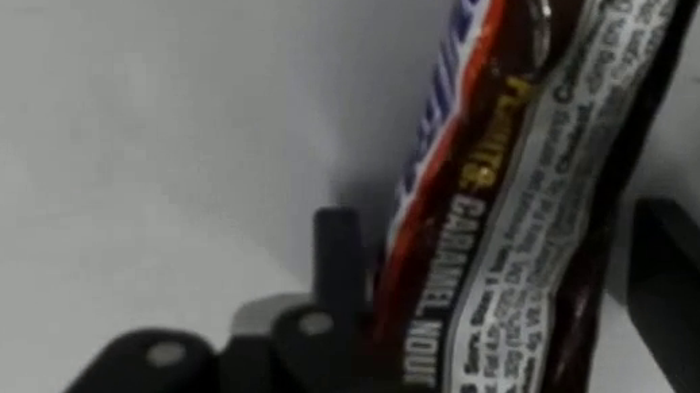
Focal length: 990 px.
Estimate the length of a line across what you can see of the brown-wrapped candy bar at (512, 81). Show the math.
Physical span ≈ 3.1 cm
Edges: (438, 58), (648, 125)
Apparent span = √((648 - 438)² + (125 - 58)²) = 220 px
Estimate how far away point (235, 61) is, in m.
0.166
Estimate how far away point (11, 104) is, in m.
0.173
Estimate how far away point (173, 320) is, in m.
0.183
